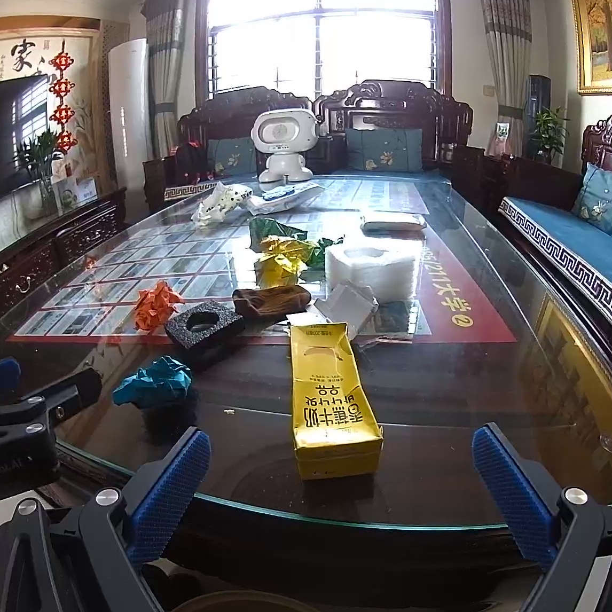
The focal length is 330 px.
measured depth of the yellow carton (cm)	20
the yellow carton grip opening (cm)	5
